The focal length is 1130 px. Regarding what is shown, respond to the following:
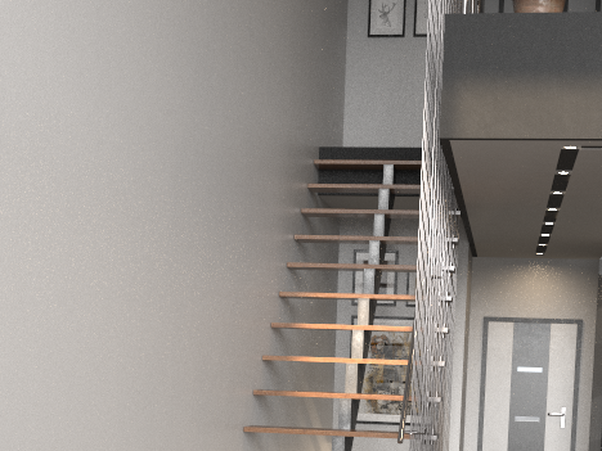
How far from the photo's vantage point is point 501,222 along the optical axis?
888 centimetres

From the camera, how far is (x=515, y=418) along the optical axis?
11196 mm

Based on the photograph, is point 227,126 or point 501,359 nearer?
point 227,126

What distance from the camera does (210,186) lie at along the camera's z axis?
6.06 meters

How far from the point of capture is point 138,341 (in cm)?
487

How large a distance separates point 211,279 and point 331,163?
3201mm

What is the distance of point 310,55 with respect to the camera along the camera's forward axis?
29.3ft

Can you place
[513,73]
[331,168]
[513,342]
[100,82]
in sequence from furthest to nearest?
1. [513,342]
2. [331,168]
3. [513,73]
4. [100,82]

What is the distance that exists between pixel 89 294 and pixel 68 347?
28 cm

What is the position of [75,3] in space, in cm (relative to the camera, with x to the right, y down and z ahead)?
(-79, -76, 426)

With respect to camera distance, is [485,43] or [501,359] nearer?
[485,43]

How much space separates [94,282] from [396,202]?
5466 millimetres

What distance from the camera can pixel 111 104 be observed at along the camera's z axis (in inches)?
181

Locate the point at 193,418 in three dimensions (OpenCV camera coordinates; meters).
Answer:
(-0.55, 0.97, 5.70)

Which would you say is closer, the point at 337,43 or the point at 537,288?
the point at 337,43

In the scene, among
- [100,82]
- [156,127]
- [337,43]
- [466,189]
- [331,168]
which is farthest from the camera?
[337,43]

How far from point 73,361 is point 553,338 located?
7.86m

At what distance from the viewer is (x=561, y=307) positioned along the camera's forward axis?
37.0ft

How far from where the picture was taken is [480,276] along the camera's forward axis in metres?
11.5

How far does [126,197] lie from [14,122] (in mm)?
1068

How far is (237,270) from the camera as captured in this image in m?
6.64

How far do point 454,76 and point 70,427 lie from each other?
110 inches

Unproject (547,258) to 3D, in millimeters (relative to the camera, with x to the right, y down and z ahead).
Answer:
(2454, 332, 11366)
